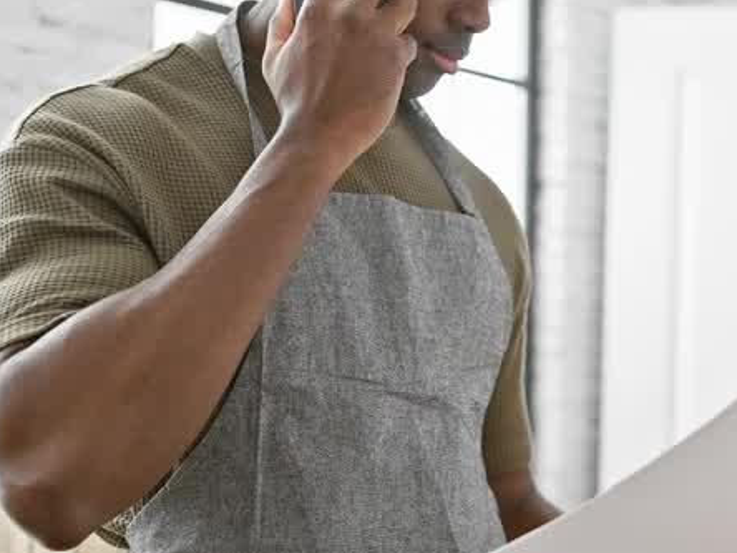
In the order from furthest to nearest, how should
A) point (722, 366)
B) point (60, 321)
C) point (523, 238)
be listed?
1. point (722, 366)
2. point (523, 238)
3. point (60, 321)

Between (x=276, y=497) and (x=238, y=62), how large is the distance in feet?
1.18

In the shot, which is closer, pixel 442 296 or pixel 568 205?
pixel 442 296

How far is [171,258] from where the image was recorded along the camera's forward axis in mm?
1304

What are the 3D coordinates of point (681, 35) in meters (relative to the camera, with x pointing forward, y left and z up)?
(4.47, -0.80, 0.62)

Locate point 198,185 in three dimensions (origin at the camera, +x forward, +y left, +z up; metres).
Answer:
(1.35, 0.13, 0.07)

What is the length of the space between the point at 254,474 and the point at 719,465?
1.15 feet

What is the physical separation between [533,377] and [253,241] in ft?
11.3

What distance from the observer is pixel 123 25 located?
3.26m

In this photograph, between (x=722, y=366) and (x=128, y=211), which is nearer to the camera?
(x=128, y=211)

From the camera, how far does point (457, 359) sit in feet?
4.89

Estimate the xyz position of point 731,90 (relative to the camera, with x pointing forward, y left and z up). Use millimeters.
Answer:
(4398, -921, 475)

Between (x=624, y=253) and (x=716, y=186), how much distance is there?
294mm

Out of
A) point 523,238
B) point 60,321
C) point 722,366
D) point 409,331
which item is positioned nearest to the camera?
point 60,321

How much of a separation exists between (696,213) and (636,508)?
3.32m

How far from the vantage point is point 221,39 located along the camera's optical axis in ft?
4.83

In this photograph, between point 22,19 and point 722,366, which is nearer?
point 22,19

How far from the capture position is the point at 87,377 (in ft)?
3.76

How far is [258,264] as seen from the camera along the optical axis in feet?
3.87

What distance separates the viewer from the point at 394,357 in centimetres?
142

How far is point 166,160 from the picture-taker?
4.39 feet

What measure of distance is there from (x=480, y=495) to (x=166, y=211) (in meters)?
0.36

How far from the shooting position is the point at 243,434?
1332mm
